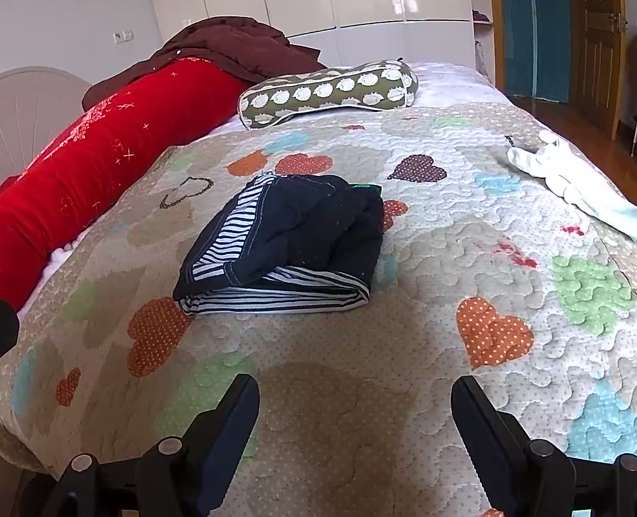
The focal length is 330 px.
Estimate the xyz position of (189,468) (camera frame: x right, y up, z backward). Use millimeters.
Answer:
(-33, -49, -65)

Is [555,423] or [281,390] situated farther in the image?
[281,390]

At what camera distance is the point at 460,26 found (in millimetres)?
1555

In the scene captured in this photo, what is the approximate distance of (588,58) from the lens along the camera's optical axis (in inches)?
63.82

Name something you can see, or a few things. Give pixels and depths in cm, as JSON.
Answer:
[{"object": "pants", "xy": [288, 249], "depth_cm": 24.4}, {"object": "pale small garment", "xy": [578, 187], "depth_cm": 25.9}, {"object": "quilt", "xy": [469, 308], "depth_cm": 21.8}]

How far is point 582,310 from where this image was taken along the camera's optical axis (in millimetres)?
185

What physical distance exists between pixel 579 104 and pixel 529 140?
8.823 ft

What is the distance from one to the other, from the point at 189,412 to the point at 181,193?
16.46 inches

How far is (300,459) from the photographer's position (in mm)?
165

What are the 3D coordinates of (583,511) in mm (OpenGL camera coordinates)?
(143, -137, -96)

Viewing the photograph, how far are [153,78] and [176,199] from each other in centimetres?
45.7

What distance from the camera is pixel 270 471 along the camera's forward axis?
0.533 feet

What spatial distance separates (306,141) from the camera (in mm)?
549

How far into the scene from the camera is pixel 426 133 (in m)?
0.492

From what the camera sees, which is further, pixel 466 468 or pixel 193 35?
pixel 193 35

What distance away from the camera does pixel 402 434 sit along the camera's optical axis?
16.1 cm

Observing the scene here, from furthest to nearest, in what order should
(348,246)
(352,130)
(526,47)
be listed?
(526,47) → (352,130) → (348,246)

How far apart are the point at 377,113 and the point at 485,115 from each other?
21.5 centimetres
